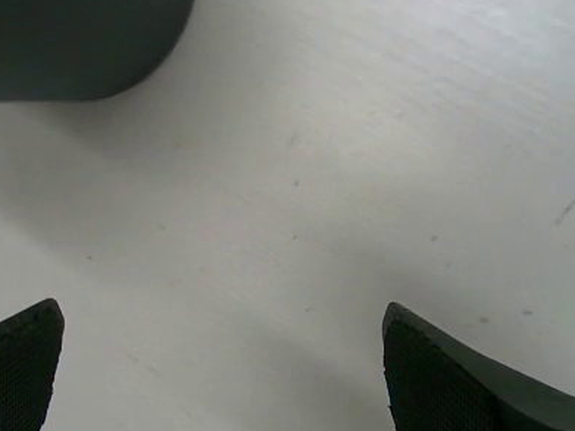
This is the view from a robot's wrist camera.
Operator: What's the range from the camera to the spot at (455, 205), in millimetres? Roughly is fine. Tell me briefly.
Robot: Roughly 315 millimetres.
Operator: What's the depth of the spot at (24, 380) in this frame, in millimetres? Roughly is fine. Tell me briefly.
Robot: It's roughly 119 millimetres from the lens.
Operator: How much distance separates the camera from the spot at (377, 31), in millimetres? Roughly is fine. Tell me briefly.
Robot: 315 millimetres from the camera.
